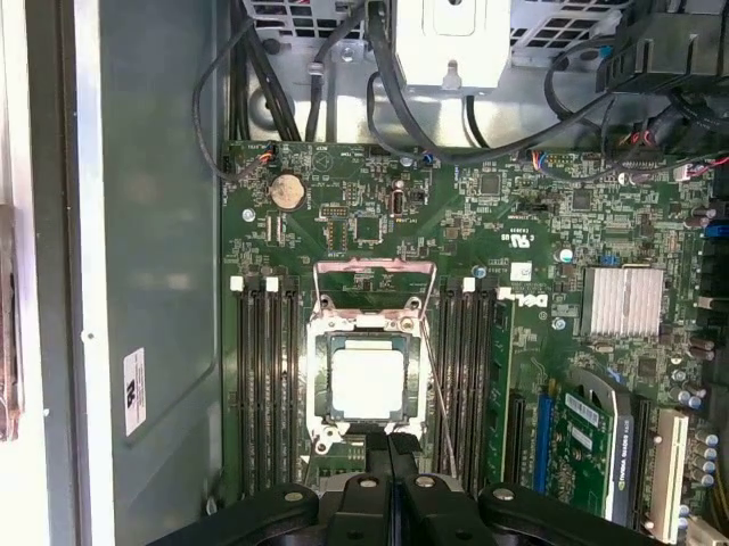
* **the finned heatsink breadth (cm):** 4.9
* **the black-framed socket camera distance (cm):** 28.5
